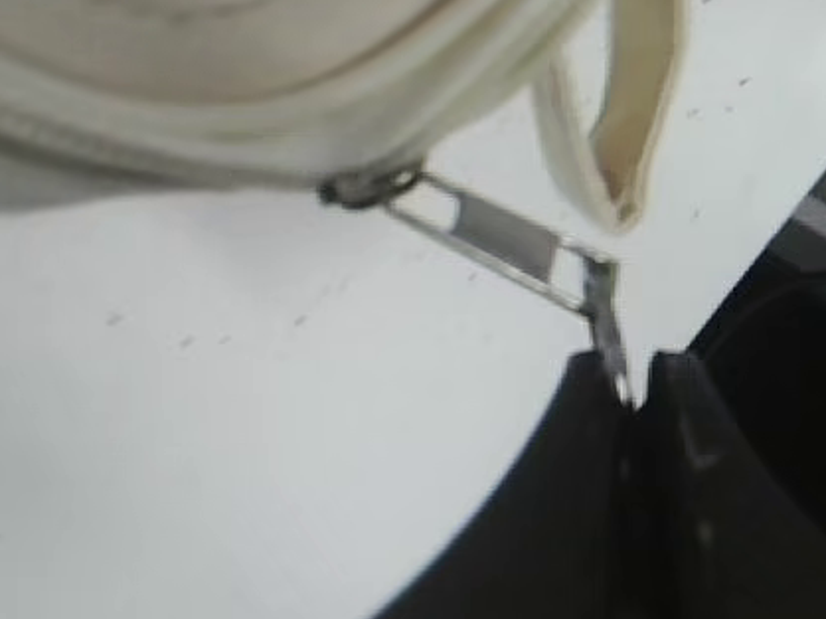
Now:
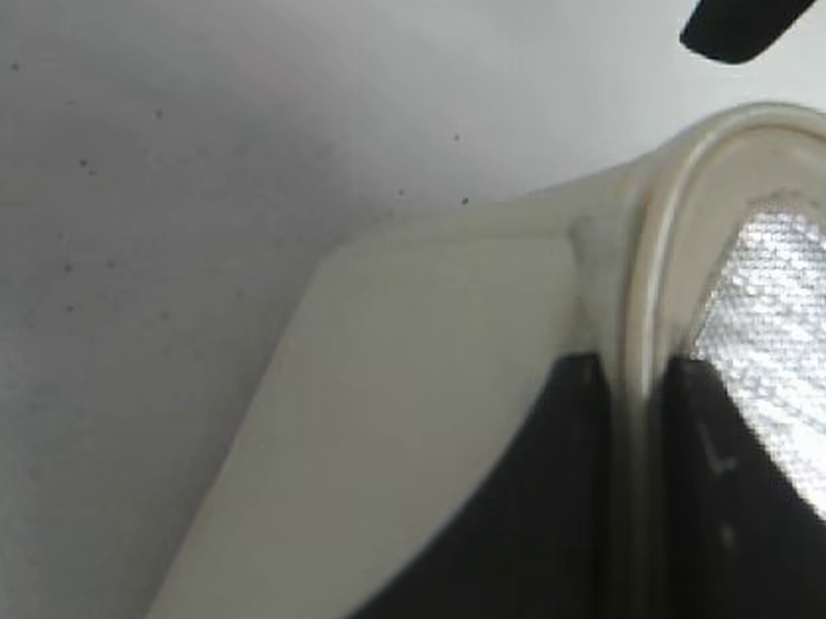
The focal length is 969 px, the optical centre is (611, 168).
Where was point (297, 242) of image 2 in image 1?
out of view
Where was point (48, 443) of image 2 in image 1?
out of view
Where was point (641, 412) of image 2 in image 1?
moved
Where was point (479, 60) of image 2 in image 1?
out of view
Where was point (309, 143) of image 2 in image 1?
out of view
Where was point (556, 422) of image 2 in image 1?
on the gripper
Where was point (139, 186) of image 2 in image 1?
out of view
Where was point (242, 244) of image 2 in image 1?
out of view
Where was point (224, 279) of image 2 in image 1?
out of view
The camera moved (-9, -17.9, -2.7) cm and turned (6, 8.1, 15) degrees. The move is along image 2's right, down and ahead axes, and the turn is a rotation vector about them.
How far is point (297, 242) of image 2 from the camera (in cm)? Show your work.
Match in image 1: out of view, so can't triangulate
Depth ≈ 23.9 cm
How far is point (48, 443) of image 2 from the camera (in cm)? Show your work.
Match in image 1: out of view, so can't triangulate
Depth ≈ 20.7 cm
